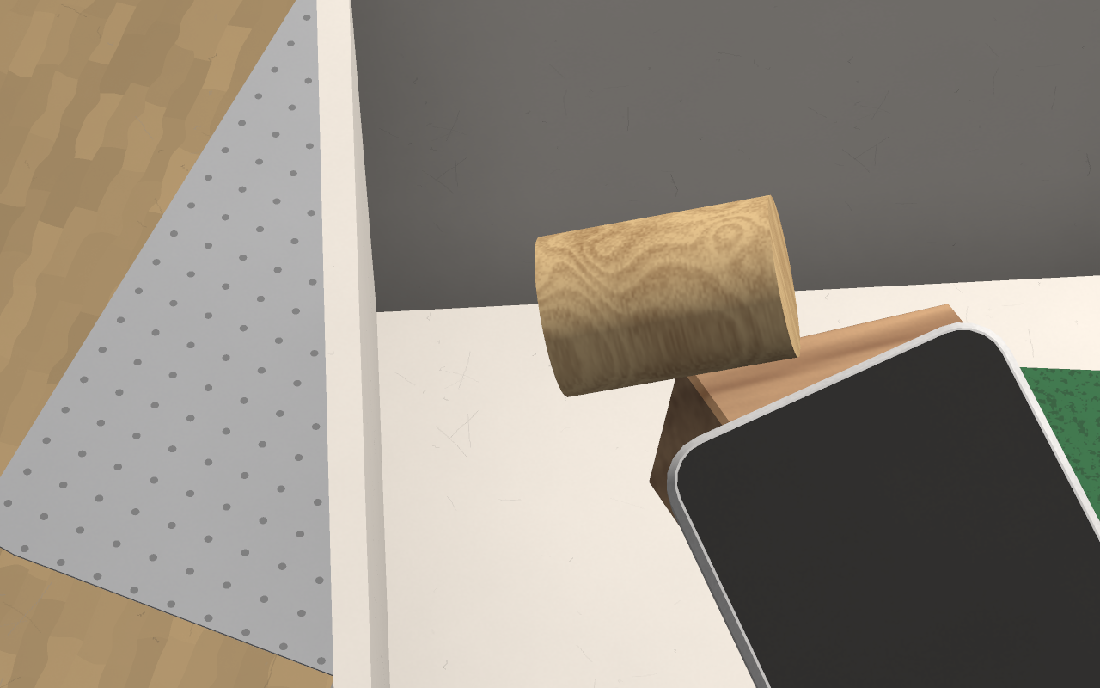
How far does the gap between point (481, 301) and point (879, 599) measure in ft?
0.559

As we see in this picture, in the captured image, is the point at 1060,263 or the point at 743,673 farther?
the point at 1060,263

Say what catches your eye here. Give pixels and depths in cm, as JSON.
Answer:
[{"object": "cylinder", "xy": [667, 297], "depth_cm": 61.8}]

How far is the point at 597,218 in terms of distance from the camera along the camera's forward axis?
28.46 inches

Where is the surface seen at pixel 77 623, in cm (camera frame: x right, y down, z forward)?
(-19.9, 11.7, 140.2)

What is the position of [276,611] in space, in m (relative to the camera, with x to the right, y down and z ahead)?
(-0.058, 0.057, 0.705)

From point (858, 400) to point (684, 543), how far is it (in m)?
0.105

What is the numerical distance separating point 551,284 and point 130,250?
912mm

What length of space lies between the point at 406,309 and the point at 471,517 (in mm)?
57

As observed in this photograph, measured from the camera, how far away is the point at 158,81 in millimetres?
1571

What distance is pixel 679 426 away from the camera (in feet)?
2.123

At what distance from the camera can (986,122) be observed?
70.3 cm

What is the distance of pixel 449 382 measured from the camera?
2.412 ft

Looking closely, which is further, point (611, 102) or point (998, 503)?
point (611, 102)

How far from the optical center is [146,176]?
1.538m

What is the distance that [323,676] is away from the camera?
4.549ft

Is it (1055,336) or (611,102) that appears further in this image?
(1055,336)

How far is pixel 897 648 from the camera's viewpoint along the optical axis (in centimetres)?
60.0
